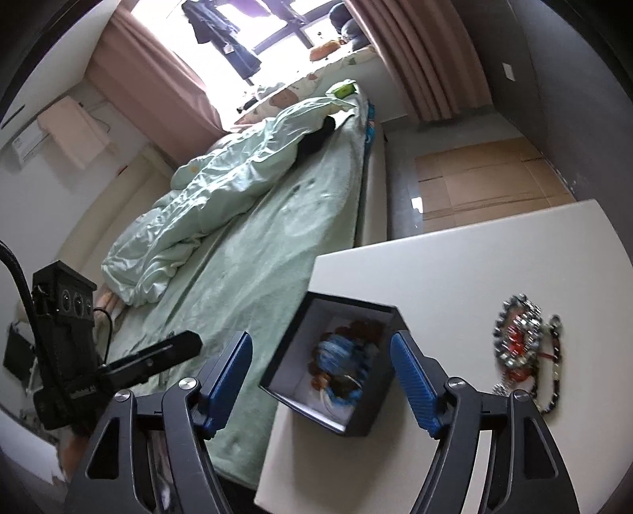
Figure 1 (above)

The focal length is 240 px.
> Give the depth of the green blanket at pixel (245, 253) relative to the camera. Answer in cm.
Approximately 51.0 cm
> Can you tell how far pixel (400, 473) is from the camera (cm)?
Approximately 14.7 cm
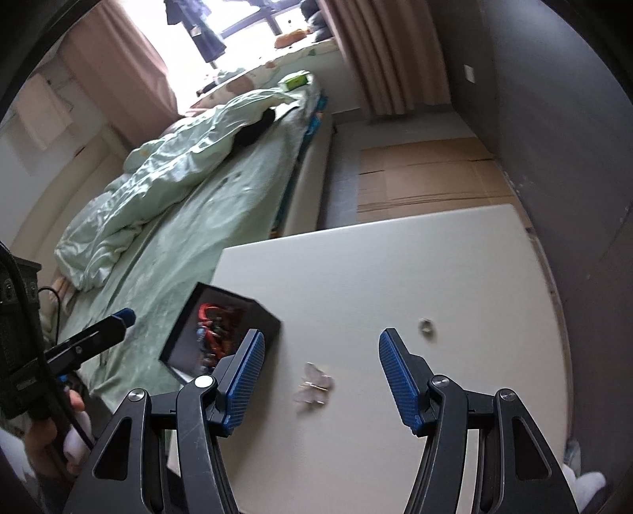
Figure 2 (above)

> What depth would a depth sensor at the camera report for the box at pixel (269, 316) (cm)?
Approximately 24.5 cm
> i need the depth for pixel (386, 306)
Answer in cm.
Approximately 23.2 cm
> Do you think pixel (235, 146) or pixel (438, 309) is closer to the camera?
Pixel (438, 309)
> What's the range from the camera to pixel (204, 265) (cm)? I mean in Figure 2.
Approximately 39.1 cm
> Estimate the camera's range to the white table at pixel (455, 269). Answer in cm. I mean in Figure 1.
Approximately 23.7 cm
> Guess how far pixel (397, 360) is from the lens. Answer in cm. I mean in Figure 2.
Approximately 9.0 cm
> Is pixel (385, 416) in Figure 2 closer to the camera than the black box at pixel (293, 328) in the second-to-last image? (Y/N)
Y
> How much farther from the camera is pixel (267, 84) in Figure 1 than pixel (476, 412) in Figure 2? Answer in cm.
153.4 cm
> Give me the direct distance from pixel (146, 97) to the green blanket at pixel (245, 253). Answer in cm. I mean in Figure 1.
Approximately 208.0 cm
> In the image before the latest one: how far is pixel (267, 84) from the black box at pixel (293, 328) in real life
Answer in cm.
Approximately 218.7 cm
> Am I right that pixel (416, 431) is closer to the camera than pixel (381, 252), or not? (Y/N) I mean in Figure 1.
Y
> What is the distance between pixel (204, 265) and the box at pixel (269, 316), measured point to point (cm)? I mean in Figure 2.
Approximately 21.7 cm
